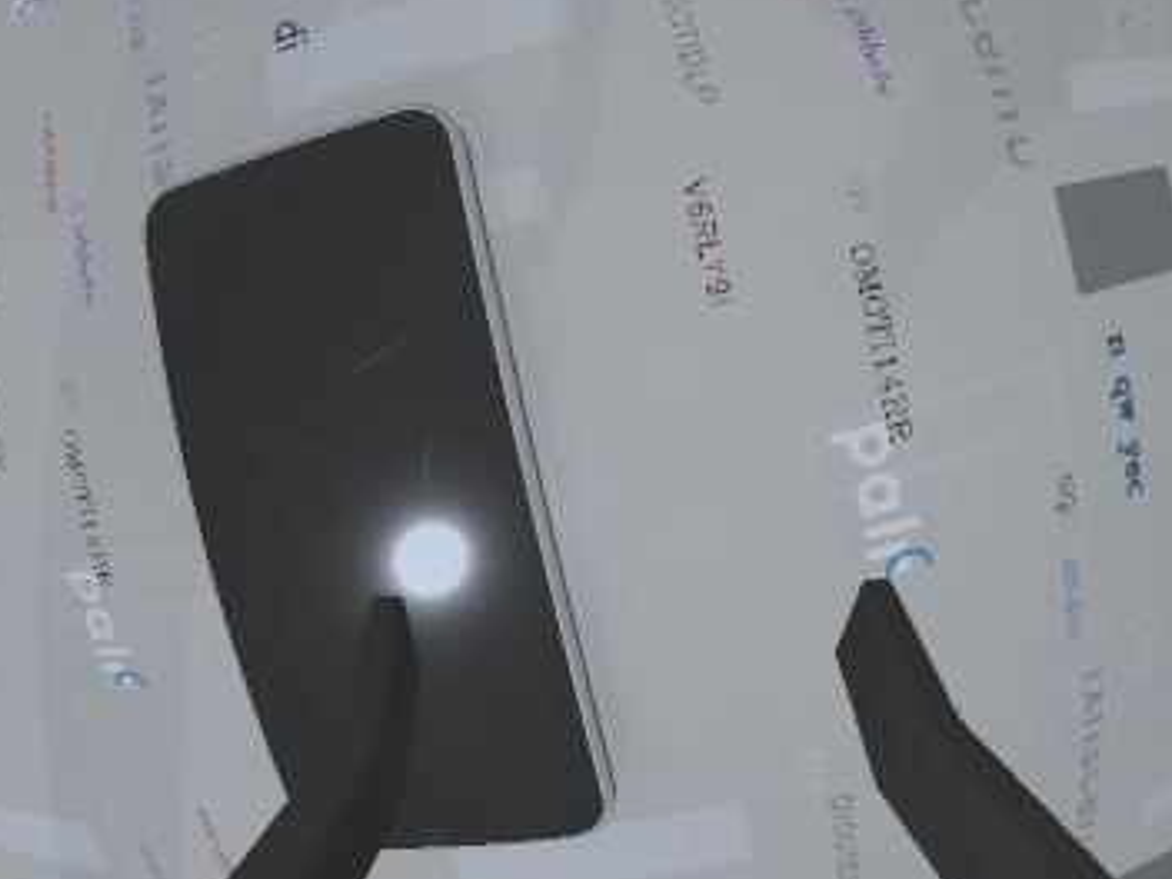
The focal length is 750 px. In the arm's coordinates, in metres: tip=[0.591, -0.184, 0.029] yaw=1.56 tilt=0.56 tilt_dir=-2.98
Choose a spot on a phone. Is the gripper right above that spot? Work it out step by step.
Phone: at (374, 467)
Going straight down, the gripper lands at: (637, 557)
Offset right in the image ≈ -0.048 m
Offset up in the image ≈ 0.018 m
Image right, in the arm's axes = (cos(yaw), sin(yaw)) = (cos(1.56), sin(1.56)) = (0.011, 1.000)
Image up, in the arm's axes = (-sin(yaw), cos(yaw)) = (-1.000, 0.011)
Move = offset right × image right + offset up × image up = -0.048 × (0.011, 1.000) + 0.018 × (-1.000, 0.011) = (-0.019, -0.048) m
New position = tip + move = (0.591, -0.184) + (-0.019, -0.048) = (0.572, -0.232) m
Length of the move = √((-0.019)² + (-0.048)²) = 0.052 m
Lined up (within 0.02 m)? 0.052 ≥ 0.02, so no
